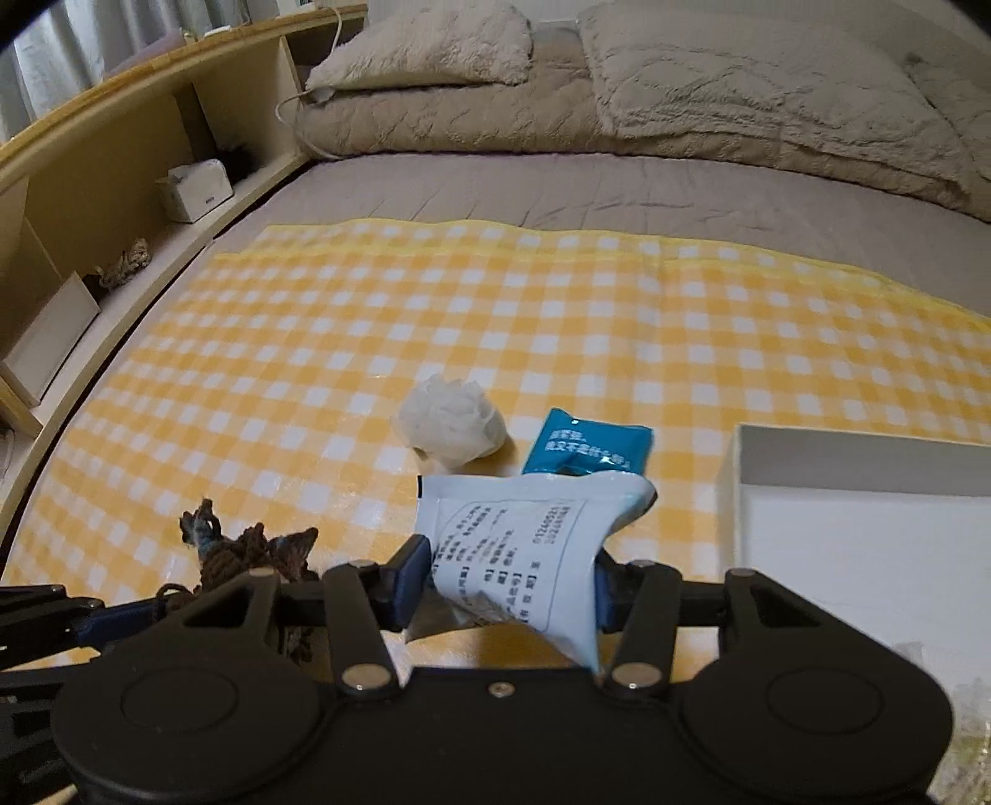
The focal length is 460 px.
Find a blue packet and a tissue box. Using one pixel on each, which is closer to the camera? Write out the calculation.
Blue packet: pixel (569, 445), depth ≈ 27.5 cm
Tissue box: pixel (191, 191), depth ≈ 54.4 cm
Comparison: 27.5 < 54.4
Closer: blue packet
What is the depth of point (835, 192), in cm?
48.1
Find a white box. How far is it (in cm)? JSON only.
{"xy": [875, 526], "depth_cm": 21.4}
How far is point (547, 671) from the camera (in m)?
0.058
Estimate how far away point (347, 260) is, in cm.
46.0
